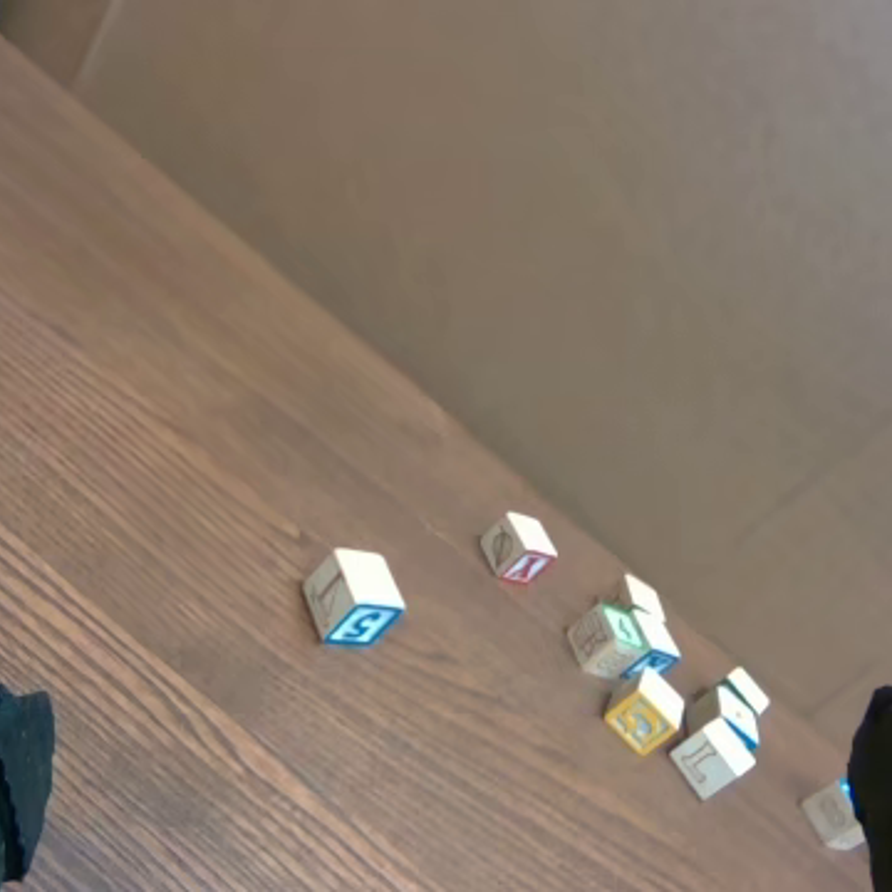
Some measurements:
Prompt: How much is the width of the cream cube at (350, 590)? Answer in cm. Round it. Answer in a sentence.
Response: I'd say 4 centimetres.

Prompt: Could you work out the distance between the smooth butterfly cube at (647, 704) and the cream cube at (350, 590)? Answer in cm. Round it. Tell me briefly.
Response: 20 centimetres

Prompt: Compare the depth of the smooth butterfly cube at (647, 704) and the cream cube at (350, 590). Which is farther? Answer in a sentence.
Response: The farther one is the smooth butterfly cube.

